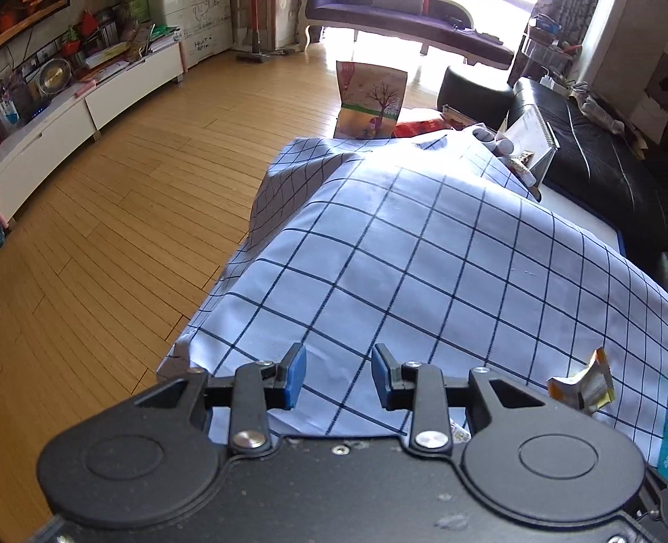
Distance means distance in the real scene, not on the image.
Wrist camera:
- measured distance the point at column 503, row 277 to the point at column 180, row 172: 127.9cm
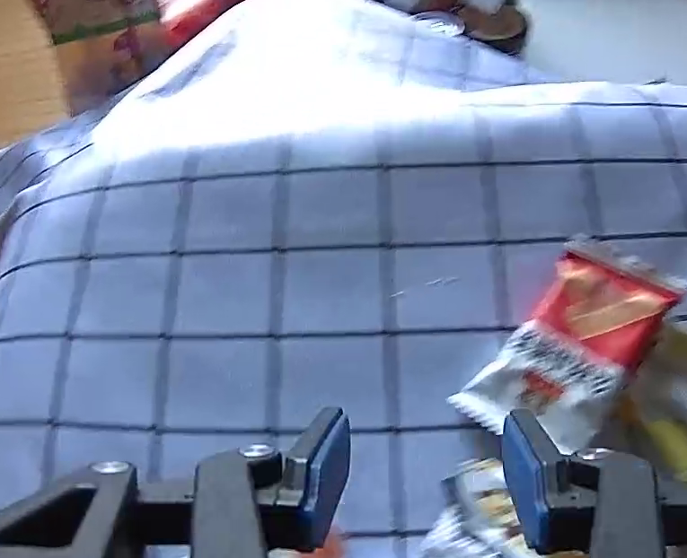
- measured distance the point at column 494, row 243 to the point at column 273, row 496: 17.2cm
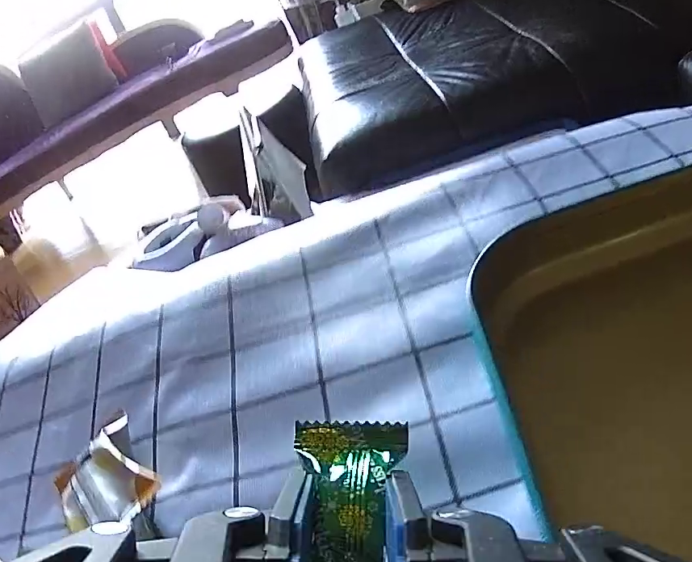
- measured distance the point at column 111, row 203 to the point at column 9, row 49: 95.9cm
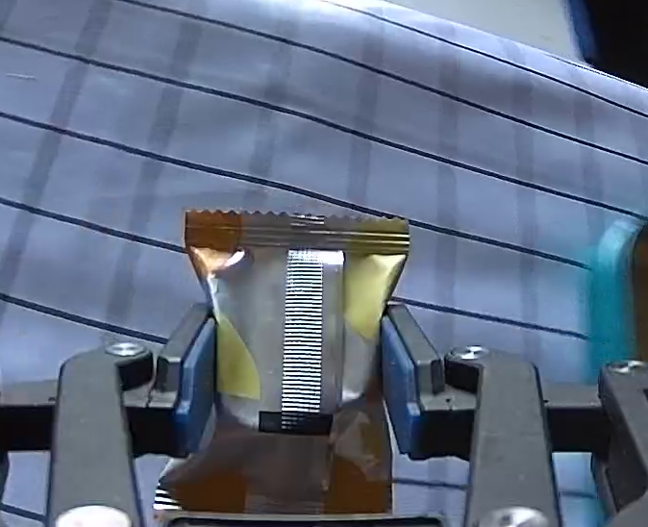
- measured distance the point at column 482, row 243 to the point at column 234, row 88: 12.3cm
